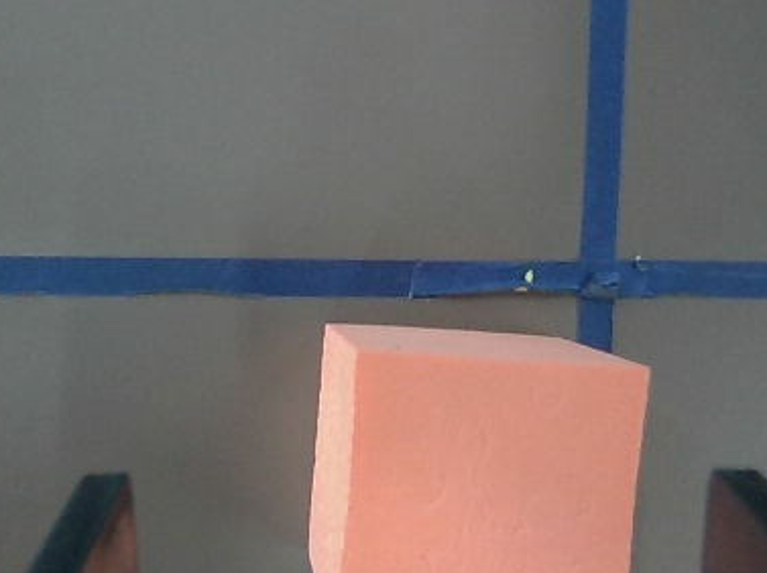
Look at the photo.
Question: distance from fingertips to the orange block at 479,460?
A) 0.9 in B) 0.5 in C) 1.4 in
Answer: C)

